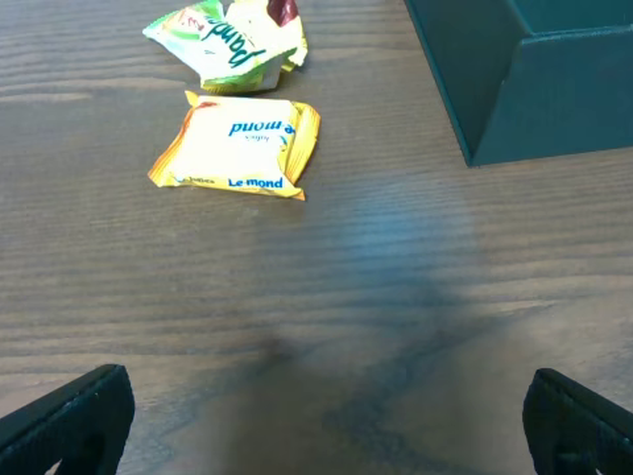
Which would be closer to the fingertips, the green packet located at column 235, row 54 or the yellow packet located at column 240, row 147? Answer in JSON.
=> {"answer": "yellow packet"}
